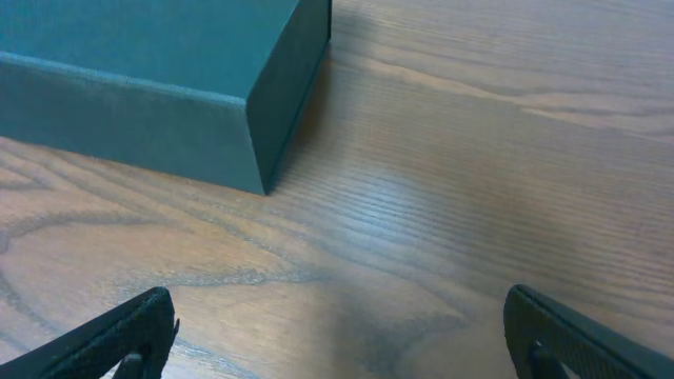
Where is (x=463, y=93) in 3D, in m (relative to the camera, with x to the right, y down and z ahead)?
(0.109, -0.079, 0.286)

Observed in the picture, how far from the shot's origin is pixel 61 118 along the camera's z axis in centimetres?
20.2

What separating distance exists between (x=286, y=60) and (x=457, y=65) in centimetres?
17.7

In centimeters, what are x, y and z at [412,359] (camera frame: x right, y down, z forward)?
(4.1, 8.9, 17.6)

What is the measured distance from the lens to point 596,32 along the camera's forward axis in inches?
13.45

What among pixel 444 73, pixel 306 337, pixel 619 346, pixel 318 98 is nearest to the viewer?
pixel 619 346

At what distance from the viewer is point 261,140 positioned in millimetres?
191

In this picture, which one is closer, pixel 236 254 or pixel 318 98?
pixel 236 254

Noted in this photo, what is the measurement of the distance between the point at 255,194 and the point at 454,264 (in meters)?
0.133

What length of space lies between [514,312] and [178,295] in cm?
17.0

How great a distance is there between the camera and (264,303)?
189 mm

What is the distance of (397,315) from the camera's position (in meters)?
0.188

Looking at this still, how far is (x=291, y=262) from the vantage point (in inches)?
7.95

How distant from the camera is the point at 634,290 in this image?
0.652ft

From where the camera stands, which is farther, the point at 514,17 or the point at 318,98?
the point at 514,17

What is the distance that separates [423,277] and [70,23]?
240 mm

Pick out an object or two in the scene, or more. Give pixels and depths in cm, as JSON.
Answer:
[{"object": "container", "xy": [138, 73], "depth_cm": 16.3}]

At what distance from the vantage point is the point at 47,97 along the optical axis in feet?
0.615
